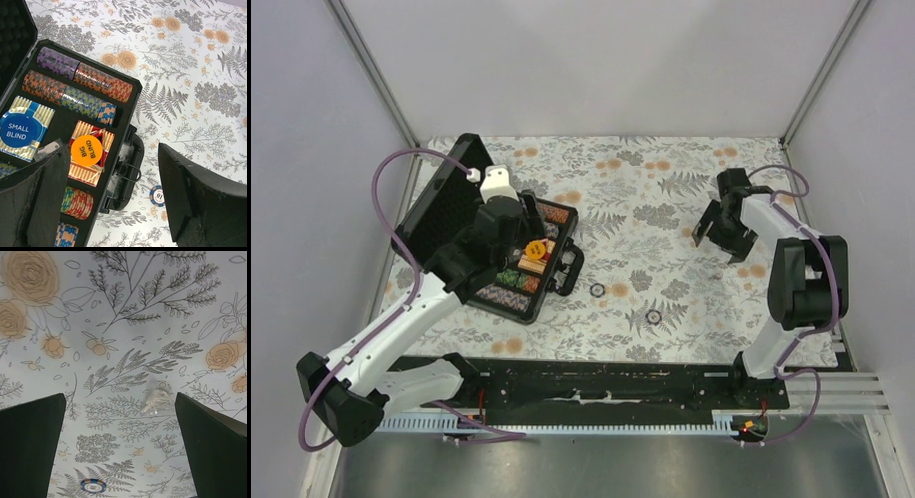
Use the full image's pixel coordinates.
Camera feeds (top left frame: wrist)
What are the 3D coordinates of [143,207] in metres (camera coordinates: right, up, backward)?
(0.039, -0.161, -0.386)

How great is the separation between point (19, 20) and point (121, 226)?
388mm

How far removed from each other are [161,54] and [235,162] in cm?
30.3

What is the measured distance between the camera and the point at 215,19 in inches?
22.09

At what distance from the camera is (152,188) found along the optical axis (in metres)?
0.40

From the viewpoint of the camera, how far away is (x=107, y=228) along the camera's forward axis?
36.0cm

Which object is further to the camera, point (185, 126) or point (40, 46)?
point (185, 126)

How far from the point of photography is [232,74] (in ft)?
1.73

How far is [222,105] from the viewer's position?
494 millimetres

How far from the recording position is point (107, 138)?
0.34m

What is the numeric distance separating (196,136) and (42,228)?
1.359 feet

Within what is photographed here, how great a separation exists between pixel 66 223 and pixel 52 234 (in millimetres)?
218

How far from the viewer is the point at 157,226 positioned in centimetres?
38.4

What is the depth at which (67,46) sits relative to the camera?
0.42 meters

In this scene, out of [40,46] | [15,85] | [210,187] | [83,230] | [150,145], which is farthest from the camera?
[150,145]

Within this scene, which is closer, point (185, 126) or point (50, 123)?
point (50, 123)

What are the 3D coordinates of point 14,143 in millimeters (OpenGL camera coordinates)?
(-159, -29, -285)
